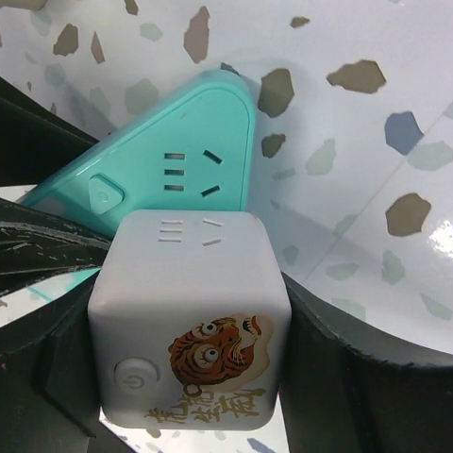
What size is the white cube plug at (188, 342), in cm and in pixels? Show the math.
Actual span ≈ 7.3 cm
Edge pixels: (186, 429), (191, 212)
Apparent span = sqrt((191 - 186)^2 + (429 - 212)^2) = 217 px
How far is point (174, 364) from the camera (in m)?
0.105
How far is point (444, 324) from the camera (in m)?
0.156
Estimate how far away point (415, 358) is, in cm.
6.6
